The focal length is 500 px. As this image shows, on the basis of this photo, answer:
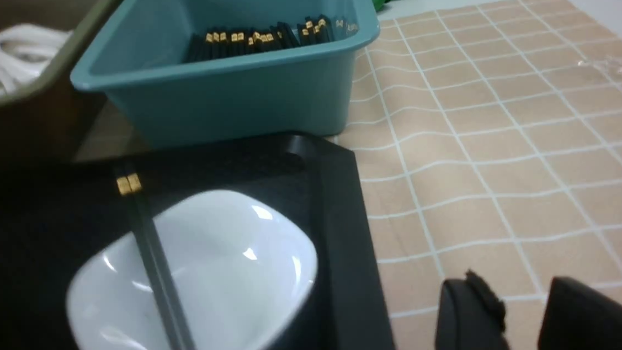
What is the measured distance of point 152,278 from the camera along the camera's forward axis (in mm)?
296

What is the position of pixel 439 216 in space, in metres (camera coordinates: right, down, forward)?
(0.084, 0.027, 0.326)

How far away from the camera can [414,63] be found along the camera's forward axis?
1.639 ft

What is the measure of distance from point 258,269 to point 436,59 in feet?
1.023

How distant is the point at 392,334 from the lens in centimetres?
22.9

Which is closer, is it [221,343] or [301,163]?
[221,343]

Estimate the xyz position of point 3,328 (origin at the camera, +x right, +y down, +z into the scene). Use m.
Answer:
(-0.187, 0.093, 0.307)

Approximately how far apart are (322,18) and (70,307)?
425mm

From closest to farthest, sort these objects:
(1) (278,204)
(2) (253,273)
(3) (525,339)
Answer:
(3) (525,339) → (2) (253,273) → (1) (278,204)

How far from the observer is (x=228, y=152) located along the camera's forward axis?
1.355 ft

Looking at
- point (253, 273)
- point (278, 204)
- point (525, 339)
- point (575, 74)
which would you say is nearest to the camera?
point (525, 339)

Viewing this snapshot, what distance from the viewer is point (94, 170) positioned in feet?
1.369

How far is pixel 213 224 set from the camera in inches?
12.30

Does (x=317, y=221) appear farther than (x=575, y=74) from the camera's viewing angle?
No

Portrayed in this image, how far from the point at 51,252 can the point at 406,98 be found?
1.012 feet

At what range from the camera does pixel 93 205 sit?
0.391 metres

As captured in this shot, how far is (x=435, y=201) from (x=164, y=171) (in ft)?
0.709

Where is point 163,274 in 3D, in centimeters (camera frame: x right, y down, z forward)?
(-8.7, 5.9, 29.9)

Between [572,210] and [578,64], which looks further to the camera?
[578,64]

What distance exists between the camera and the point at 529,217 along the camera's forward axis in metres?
0.314

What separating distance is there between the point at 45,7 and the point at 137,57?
0.229m

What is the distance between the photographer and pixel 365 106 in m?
0.449

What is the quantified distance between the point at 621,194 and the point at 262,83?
252 millimetres
